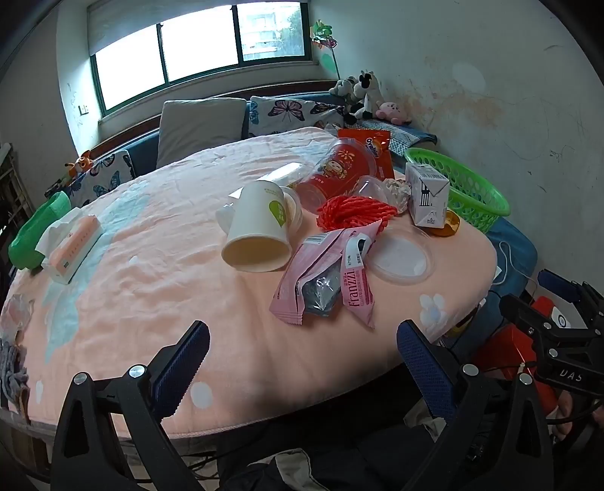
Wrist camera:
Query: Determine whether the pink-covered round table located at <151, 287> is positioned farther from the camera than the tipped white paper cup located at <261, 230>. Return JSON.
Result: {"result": true}
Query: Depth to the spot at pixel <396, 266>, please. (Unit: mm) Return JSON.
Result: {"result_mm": 249}
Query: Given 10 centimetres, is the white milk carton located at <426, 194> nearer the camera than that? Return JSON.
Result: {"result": false}
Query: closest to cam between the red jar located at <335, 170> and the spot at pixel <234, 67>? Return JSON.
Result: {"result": "red jar located at <335, 170>"}
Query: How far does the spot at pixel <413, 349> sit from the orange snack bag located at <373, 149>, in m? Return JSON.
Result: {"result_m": 0.307}
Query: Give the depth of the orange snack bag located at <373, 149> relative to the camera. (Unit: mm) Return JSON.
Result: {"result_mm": 312}
